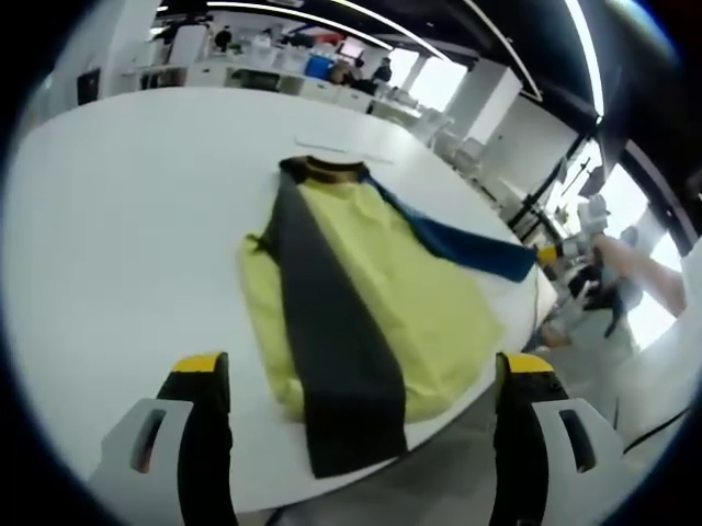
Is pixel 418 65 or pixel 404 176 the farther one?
pixel 418 65

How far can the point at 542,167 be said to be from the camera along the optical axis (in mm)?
3381

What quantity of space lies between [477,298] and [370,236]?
0.208m

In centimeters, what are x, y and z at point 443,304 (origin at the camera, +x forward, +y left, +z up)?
(30.6, -11.6, -6.6)

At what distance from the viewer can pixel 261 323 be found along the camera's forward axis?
0.189 metres

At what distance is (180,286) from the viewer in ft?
0.572

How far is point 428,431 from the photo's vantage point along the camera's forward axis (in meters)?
0.177

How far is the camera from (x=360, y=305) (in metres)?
0.236

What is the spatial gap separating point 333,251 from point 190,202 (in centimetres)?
20.9

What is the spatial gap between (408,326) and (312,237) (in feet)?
0.496

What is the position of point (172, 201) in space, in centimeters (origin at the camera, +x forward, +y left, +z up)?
(23.1, 25.2, 7.5)

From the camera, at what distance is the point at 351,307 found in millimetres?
230

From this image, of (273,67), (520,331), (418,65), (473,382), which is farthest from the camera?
(418,65)

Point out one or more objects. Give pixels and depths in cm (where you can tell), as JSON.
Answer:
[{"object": "yellow garment", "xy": [373, 274], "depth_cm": 27.2}, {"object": "dark grey sleeve", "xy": [329, 329], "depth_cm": 20.2}, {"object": "white table", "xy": [132, 241]}]

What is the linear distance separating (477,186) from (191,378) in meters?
5.489

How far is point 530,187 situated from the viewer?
3.696 meters

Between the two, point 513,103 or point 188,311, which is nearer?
point 188,311

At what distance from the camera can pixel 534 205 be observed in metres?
0.791
